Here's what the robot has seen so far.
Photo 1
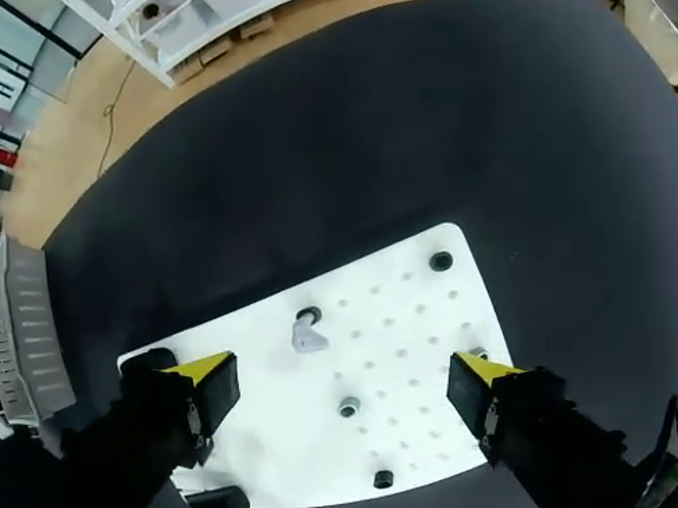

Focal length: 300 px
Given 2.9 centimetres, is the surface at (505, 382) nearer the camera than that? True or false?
false
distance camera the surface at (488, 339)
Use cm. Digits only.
15.2
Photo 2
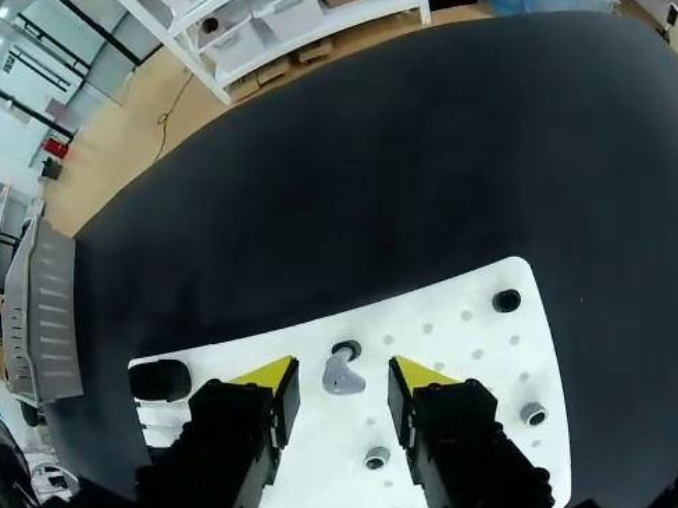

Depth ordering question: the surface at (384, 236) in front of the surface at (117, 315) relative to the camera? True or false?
true
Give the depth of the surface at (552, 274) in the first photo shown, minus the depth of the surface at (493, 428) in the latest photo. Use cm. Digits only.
9.1
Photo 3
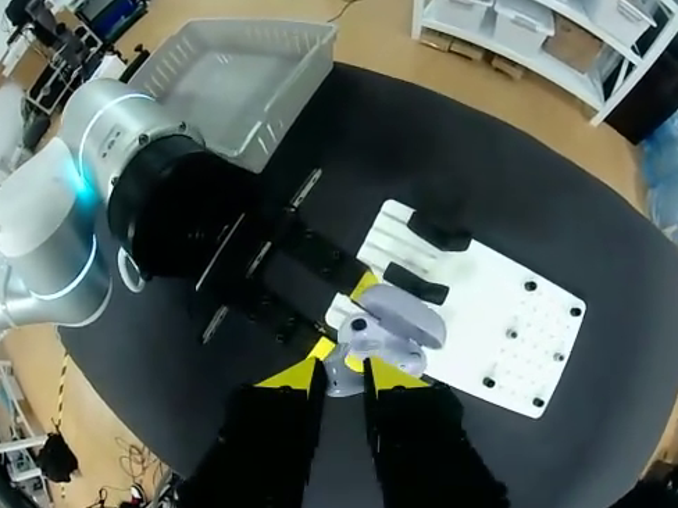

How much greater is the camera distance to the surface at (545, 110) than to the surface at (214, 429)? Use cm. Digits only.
81.6
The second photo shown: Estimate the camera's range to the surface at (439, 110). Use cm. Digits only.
16.7
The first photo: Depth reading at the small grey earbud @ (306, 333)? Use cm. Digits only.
16.9
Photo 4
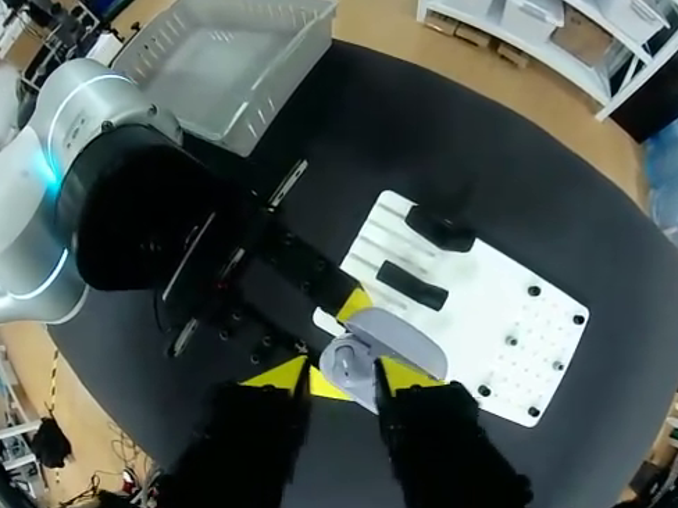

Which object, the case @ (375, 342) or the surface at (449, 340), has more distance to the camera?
surface at (449, 340)
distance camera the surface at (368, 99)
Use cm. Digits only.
32.4
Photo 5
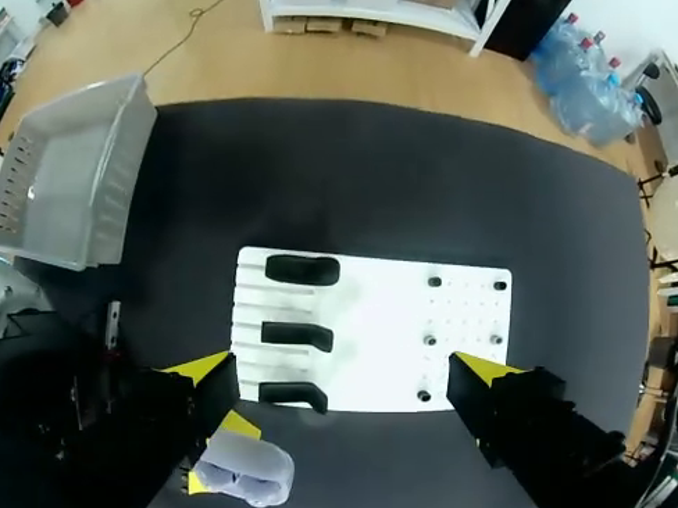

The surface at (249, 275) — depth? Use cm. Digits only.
28.2
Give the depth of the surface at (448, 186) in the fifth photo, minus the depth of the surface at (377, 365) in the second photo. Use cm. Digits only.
17.2
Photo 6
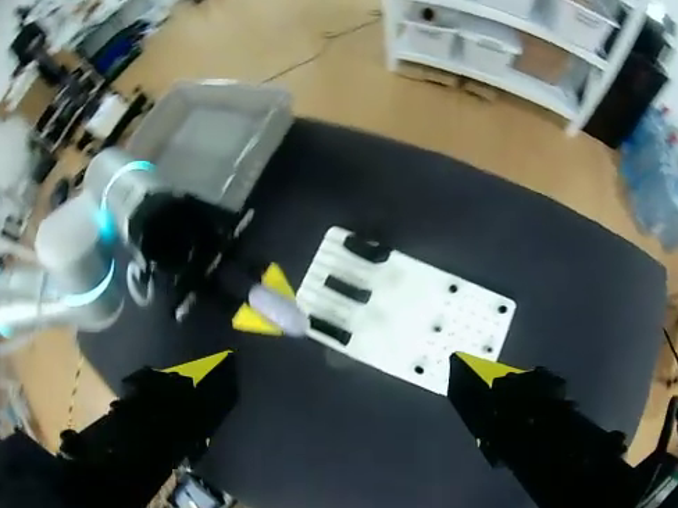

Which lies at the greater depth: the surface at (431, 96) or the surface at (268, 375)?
surface at (431, 96)
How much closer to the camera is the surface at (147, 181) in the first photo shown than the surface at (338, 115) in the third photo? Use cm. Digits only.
15.0
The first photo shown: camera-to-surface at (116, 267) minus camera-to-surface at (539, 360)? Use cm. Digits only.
7.1
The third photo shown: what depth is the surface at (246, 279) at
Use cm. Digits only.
16.6
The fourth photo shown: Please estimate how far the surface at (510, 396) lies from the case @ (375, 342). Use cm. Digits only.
25.4
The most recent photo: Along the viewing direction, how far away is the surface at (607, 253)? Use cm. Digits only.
35.1
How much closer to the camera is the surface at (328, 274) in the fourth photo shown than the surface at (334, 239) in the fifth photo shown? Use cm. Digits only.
16.3
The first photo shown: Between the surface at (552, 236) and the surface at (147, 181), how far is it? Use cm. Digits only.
32.2
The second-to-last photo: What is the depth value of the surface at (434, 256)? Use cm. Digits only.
29.8
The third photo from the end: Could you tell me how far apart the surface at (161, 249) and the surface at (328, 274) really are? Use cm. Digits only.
7.8
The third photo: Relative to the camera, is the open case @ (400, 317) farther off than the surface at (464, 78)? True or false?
false
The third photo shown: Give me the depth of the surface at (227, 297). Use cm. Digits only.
16.5
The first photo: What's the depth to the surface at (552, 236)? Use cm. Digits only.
15.4
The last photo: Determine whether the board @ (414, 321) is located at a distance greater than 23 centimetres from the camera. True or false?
true
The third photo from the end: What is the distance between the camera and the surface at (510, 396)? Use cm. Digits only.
25.5
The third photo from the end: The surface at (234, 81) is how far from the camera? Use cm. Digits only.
35.5
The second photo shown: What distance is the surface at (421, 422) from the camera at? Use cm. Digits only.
7.0
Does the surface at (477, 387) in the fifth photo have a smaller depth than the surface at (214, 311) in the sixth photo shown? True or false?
true
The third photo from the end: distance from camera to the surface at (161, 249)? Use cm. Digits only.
11.4
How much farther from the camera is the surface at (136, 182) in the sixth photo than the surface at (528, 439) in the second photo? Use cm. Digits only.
18.3
